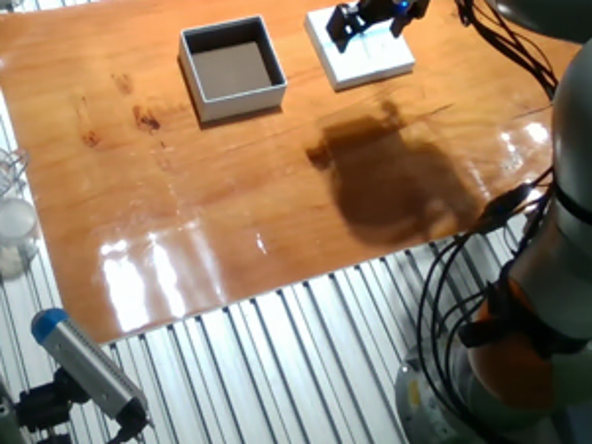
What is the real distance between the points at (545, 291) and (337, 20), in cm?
50.5
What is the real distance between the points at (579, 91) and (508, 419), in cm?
44.2
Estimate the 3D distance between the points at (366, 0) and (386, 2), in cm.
3.4
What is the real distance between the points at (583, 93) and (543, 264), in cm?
24.5
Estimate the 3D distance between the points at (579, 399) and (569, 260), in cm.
18.7
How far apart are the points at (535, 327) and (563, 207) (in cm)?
14.1
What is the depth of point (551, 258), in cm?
90.0
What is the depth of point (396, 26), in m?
1.340
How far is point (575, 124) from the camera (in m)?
0.744
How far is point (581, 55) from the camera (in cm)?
74.7
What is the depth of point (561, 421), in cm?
99.2
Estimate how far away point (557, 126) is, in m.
0.775
